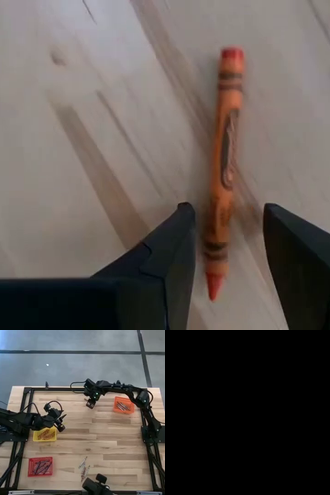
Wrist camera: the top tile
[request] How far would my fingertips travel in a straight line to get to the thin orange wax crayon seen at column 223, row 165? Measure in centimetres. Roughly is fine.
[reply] Approximately 2 centimetres.
